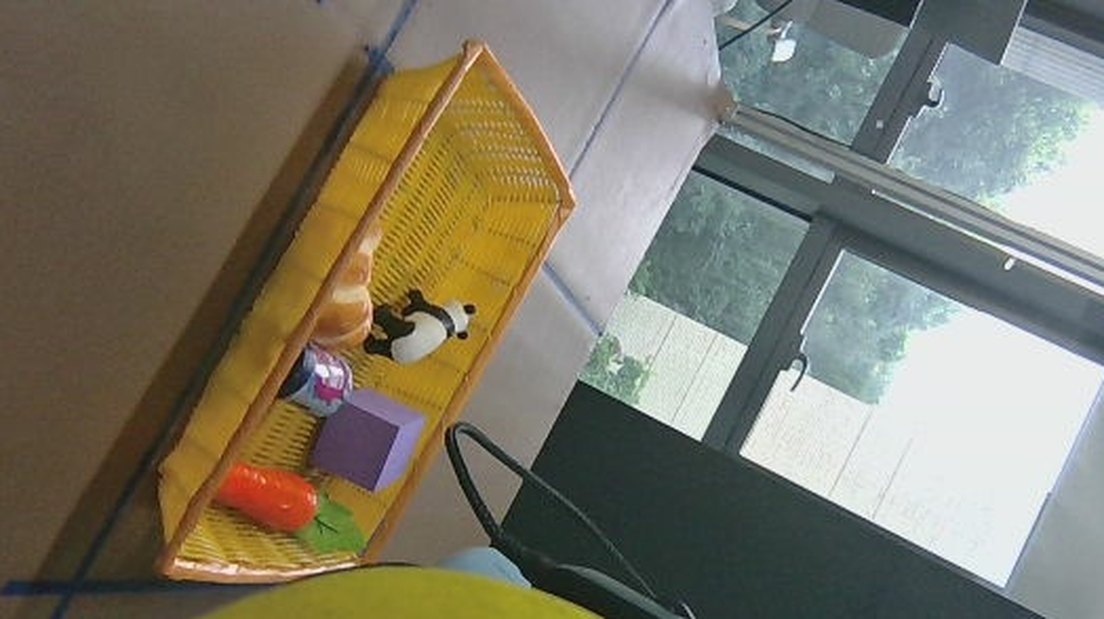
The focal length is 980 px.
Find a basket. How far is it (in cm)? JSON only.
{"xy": [449, 161], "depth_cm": 80.7}
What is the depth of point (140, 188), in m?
0.54
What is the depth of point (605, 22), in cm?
98.8
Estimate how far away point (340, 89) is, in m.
0.65
